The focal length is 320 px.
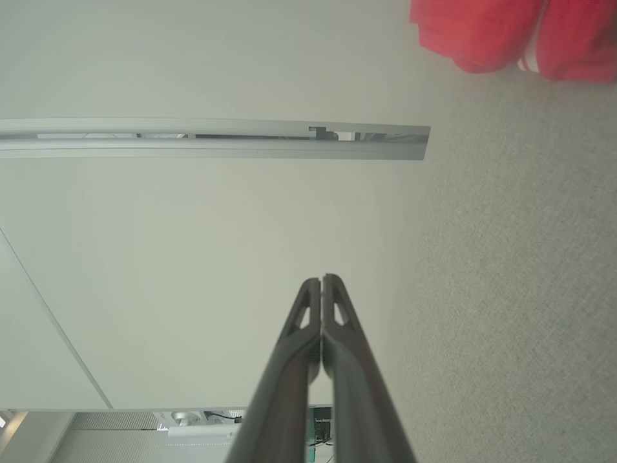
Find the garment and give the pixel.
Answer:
(513, 34)

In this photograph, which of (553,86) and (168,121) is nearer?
(553,86)

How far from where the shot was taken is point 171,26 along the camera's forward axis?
0.59 metres

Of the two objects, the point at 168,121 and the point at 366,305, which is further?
the point at 366,305

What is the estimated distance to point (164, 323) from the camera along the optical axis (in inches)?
34.40

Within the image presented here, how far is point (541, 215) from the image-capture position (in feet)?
0.60

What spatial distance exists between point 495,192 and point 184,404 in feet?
3.73

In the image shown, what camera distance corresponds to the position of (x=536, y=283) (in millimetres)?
183

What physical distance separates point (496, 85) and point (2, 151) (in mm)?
899

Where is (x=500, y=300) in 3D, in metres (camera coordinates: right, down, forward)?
(0.136, 0.049, 0.218)

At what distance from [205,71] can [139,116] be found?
0.544 ft

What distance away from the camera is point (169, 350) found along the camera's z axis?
916mm

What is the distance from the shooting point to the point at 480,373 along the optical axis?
0.24m

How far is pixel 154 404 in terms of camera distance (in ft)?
3.36

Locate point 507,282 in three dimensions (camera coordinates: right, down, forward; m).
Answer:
(0.136, 0.035, 0.210)

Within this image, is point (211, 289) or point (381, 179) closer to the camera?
point (381, 179)

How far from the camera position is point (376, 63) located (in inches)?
23.58
